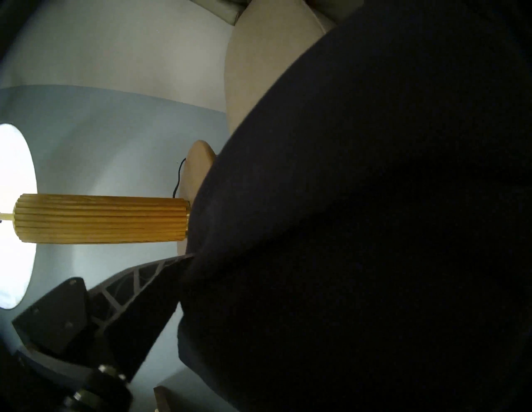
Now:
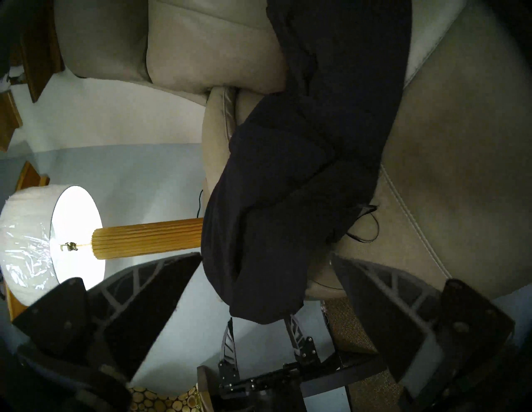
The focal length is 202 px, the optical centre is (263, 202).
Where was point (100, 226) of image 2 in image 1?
[32, 191]
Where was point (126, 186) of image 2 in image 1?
[77, 141]
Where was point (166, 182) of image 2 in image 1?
[130, 143]
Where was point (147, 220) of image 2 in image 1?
[97, 192]
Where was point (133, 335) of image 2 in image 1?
on the gripper
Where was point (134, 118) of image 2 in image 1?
[106, 54]
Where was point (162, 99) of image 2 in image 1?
[148, 35]
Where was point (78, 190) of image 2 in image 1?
[11, 133]
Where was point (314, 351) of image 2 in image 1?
out of view
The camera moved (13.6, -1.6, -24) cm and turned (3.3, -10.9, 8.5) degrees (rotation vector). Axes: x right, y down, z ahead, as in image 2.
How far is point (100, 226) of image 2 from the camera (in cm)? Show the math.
In image 1: (32, 191)
Lens distortion: too large to triangulate
Estimated depth ≈ 81.8 cm
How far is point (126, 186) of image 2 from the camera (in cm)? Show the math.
In image 1: (77, 141)
Lens distortion: too large to triangulate
Estimated depth ≈ 117.8 cm
